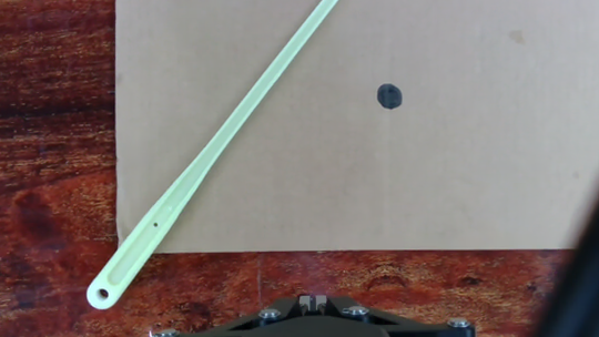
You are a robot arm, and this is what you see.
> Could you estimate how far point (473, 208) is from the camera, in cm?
43.4 cm
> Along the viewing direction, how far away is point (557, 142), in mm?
438 mm
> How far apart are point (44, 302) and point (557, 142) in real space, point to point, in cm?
46.0 cm
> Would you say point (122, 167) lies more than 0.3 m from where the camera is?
Yes
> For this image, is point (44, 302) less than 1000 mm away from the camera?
Yes
